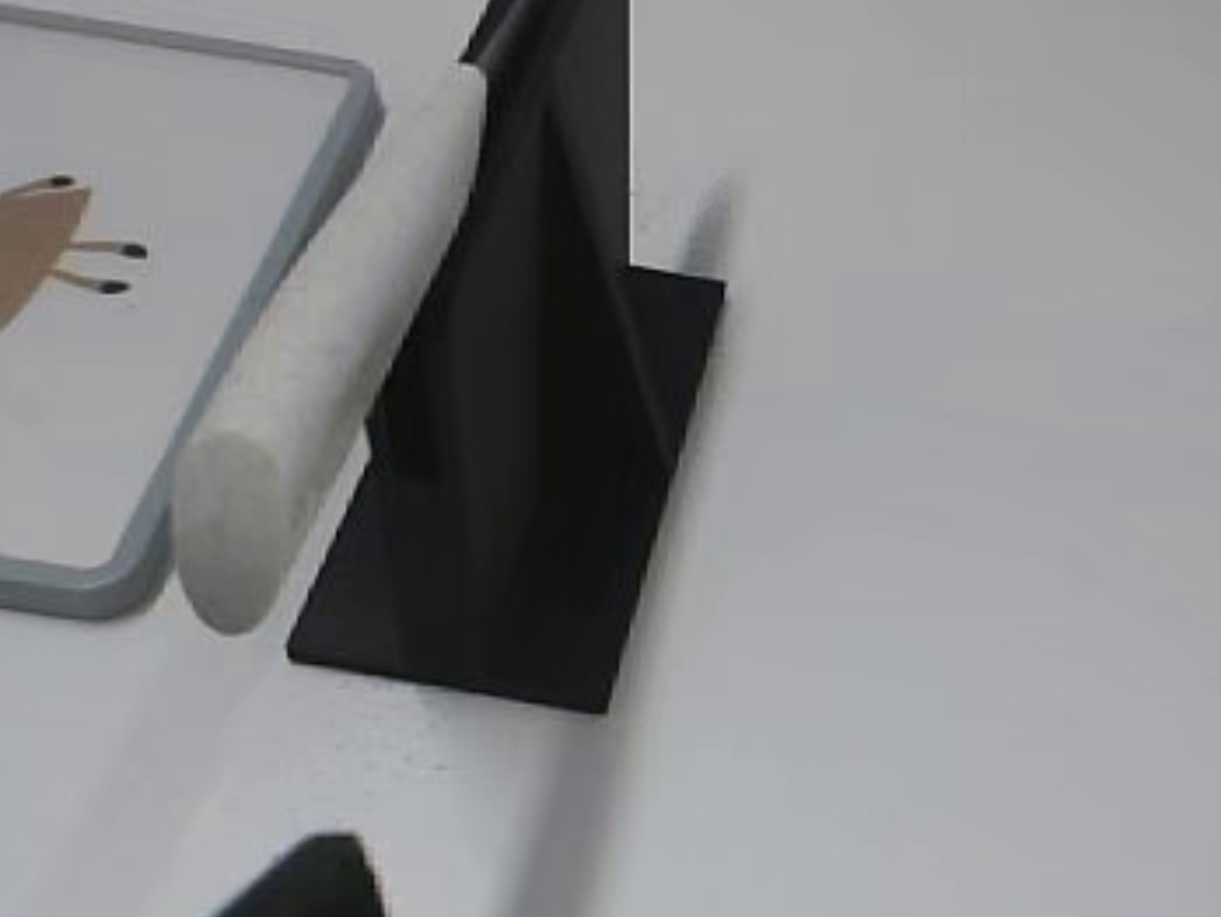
### Give your best guess for how wide the handle is.
a) 0.021 m
b) 0.005 m
c) 0.010 m
a

